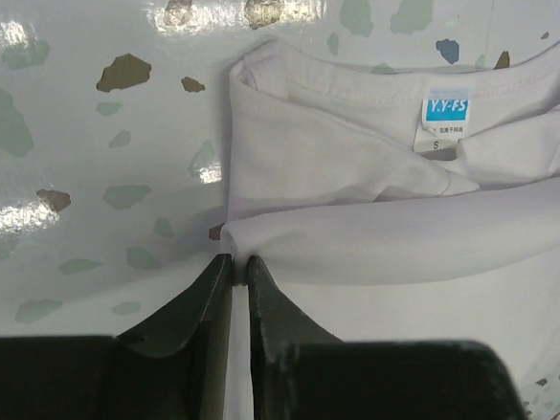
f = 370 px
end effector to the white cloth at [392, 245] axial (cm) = 1.4
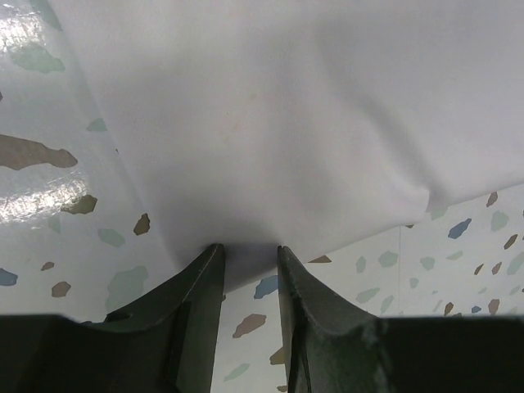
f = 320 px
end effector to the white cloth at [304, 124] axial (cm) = 3.9
